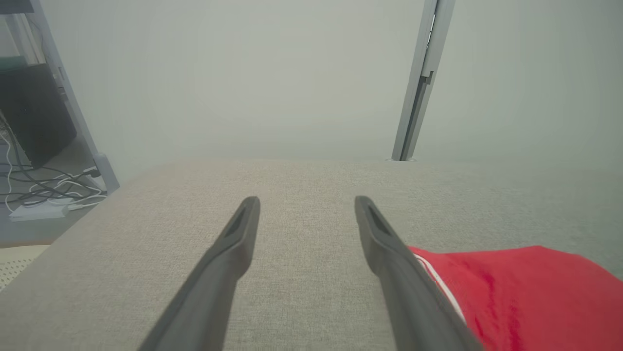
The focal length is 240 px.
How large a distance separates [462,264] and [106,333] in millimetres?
308

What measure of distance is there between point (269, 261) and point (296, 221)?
0.07 meters

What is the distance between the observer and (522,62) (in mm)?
609

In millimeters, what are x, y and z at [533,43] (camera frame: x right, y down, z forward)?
(578, -376, 585)

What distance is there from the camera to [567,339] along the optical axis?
0.17 metres

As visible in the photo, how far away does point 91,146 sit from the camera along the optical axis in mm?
718

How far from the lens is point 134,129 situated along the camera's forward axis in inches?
27.49

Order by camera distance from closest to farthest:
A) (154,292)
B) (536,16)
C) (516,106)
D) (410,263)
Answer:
(410,263) → (154,292) → (536,16) → (516,106)

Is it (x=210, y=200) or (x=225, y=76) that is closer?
(x=210, y=200)

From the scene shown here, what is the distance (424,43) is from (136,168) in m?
0.93

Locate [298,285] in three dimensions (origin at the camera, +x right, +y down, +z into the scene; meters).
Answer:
(-0.013, 0.089, 0.216)

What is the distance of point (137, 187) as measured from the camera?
36.5 cm

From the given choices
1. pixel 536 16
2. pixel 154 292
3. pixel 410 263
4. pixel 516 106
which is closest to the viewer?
pixel 410 263

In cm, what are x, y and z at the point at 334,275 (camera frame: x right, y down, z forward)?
(2.1, 8.4, 22.5)

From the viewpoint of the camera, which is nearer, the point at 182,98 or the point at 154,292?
the point at 154,292

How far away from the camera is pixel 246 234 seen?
8.3 cm

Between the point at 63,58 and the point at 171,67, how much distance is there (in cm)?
29.6

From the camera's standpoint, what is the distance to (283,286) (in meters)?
0.21

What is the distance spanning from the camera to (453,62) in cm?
61.7

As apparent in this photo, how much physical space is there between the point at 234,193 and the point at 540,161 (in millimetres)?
962

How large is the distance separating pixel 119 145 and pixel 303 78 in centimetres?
61.2

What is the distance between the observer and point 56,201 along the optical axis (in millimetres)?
898

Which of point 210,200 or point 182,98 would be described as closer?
point 210,200
